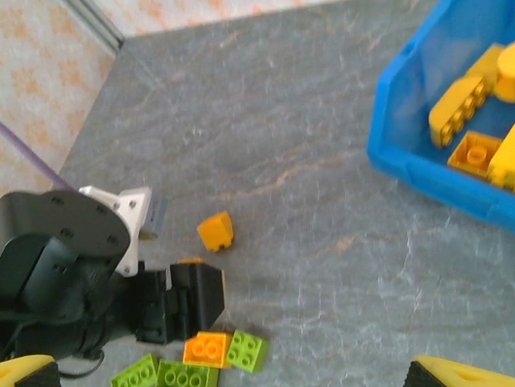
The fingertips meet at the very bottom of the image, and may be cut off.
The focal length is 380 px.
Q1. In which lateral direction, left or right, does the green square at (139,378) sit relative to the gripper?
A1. Left

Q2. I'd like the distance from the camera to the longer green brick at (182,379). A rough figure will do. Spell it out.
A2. Thirty-nine centimetres

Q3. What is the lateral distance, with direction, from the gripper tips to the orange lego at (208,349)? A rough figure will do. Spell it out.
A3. Two centimetres left

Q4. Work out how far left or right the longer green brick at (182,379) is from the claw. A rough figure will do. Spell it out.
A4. Five centimetres left

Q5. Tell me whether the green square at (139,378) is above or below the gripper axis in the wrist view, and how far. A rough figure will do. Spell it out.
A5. Twenty-six centimetres down

